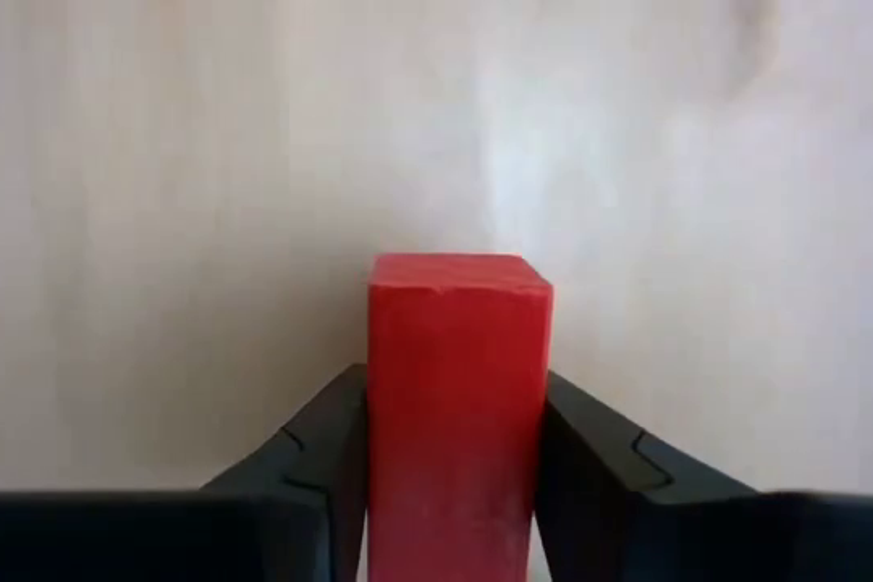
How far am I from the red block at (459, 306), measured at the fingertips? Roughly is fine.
3 centimetres
